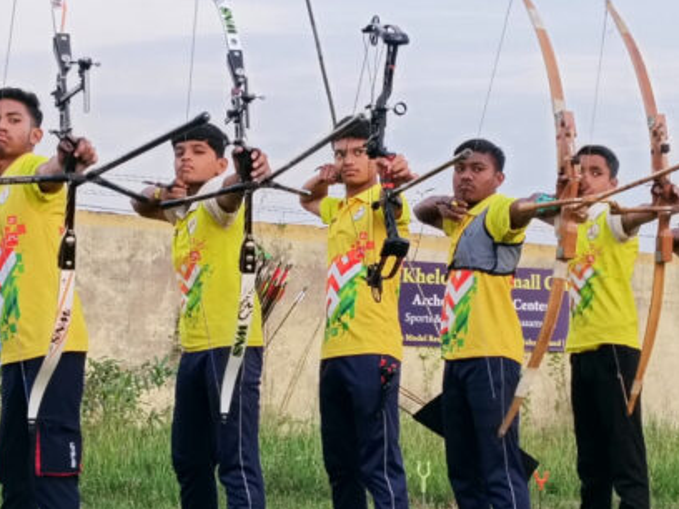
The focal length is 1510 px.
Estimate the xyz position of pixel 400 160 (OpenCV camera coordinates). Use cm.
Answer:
(26, -40, 633)

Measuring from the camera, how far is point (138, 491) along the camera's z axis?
907 centimetres

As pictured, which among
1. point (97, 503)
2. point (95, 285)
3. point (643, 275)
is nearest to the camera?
point (97, 503)

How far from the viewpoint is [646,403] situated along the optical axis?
1561 cm

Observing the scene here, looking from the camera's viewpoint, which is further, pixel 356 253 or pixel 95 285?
pixel 95 285

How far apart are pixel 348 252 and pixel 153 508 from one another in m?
2.76

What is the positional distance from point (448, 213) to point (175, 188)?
1293mm

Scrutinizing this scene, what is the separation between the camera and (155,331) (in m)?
13.6

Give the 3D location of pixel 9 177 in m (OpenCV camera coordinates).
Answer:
(-1.18, -0.28, 5.38)

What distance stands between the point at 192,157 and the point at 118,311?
7.24 metres

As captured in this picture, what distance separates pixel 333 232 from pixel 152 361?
675cm

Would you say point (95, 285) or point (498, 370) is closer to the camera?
point (498, 370)

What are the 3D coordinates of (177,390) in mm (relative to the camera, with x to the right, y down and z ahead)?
(-683, 571, 6337)

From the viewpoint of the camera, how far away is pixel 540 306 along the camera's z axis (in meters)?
15.1

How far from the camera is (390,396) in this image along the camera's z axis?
259 inches

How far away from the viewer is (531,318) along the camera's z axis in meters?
15.1

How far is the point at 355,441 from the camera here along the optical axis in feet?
22.0

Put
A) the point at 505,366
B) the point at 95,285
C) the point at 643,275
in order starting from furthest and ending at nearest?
the point at 643,275
the point at 95,285
the point at 505,366

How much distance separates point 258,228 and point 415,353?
196cm

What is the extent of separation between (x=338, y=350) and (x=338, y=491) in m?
0.65

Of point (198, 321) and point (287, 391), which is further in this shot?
point (287, 391)

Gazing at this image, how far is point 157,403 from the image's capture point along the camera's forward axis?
13.4 metres

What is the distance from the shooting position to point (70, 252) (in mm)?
5442
